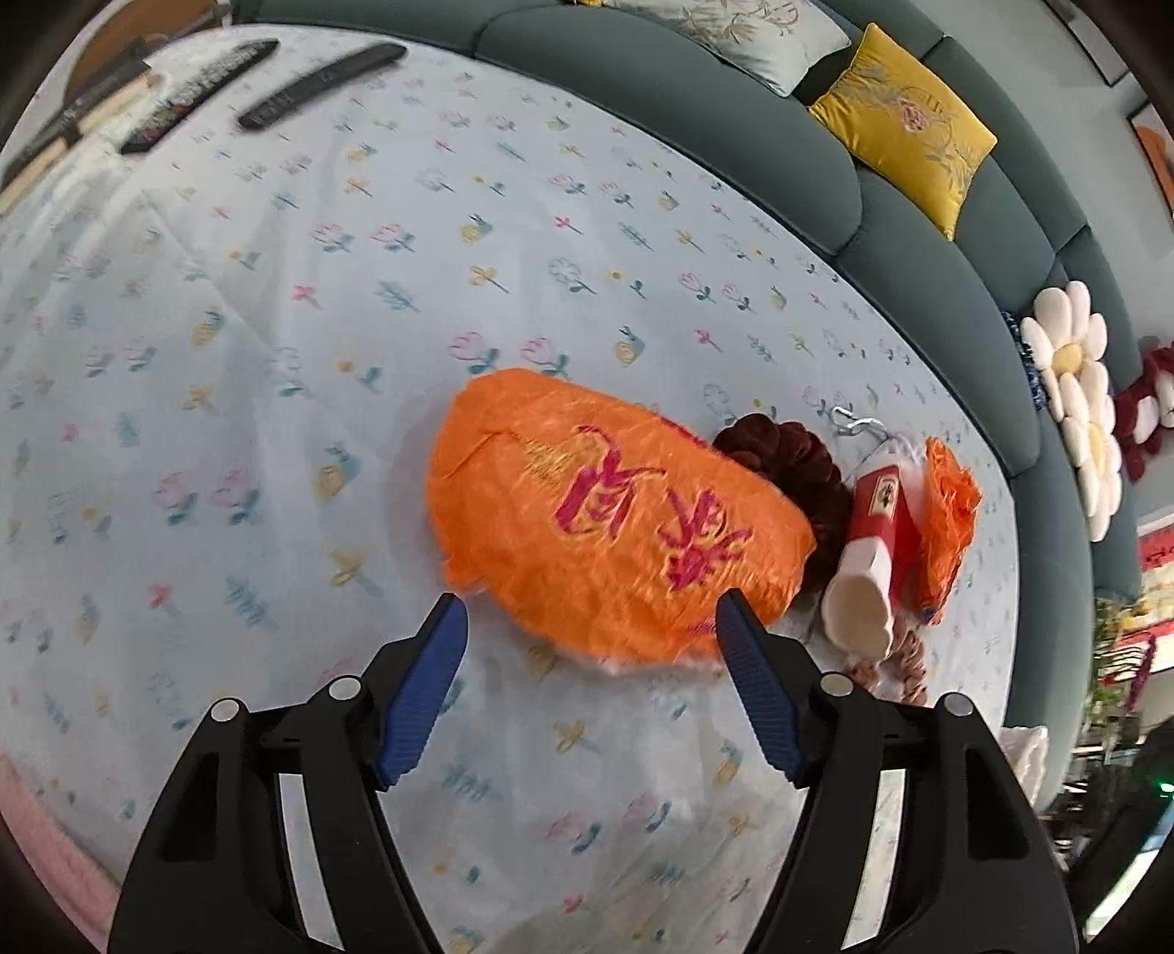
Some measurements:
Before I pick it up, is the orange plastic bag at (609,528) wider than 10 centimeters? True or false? False.
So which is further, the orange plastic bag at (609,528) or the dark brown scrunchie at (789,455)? The dark brown scrunchie.
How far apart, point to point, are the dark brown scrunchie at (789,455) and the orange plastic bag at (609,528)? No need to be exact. 10 centimeters.
